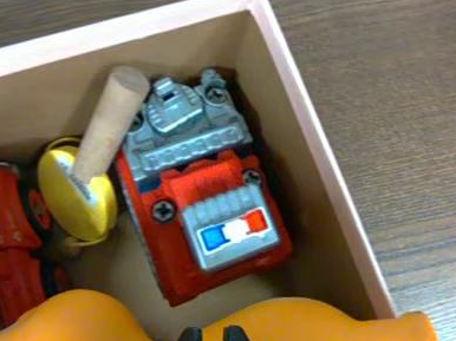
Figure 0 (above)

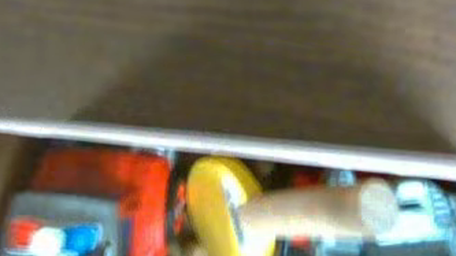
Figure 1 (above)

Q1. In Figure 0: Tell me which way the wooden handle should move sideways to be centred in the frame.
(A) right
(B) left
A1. A

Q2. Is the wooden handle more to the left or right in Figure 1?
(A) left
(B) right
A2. B

